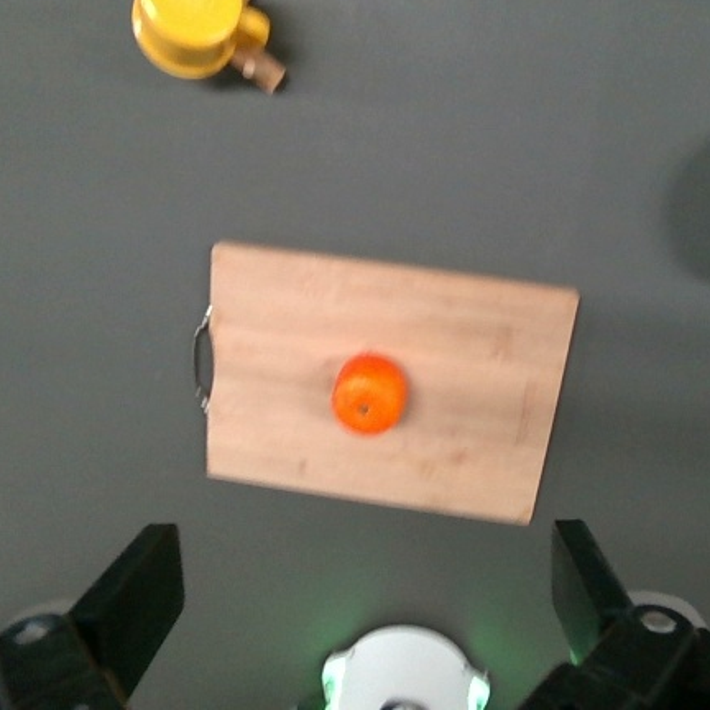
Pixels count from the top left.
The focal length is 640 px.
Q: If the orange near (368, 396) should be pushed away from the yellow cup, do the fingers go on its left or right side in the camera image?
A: Left.
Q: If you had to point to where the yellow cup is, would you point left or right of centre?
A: Left.
